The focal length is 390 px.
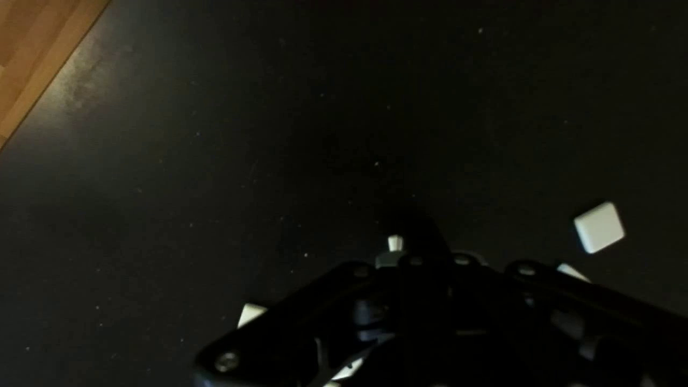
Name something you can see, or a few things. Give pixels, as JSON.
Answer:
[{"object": "held tile", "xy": [395, 243]}]

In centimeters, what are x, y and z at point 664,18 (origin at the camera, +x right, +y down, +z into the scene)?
(14.1, -7.9, 17.6)

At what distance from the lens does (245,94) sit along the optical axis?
15.9 cm

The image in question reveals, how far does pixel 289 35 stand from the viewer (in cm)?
15.8

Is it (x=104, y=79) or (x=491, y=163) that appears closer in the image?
(x=104, y=79)

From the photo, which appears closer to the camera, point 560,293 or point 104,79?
point 560,293

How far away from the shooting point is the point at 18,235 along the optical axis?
0.515 feet

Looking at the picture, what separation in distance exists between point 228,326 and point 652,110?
0.215 m

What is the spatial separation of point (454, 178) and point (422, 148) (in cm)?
2.0

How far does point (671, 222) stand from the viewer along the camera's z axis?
0.624 feet

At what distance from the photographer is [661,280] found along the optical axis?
19.4cm

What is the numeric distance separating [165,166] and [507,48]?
15.2cm

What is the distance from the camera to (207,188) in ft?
0.535

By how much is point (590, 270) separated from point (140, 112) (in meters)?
0.212

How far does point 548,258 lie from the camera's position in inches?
7.30

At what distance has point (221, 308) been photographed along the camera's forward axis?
0.561 ft

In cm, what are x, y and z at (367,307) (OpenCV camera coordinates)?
(0.6, 3.4, 12.0)
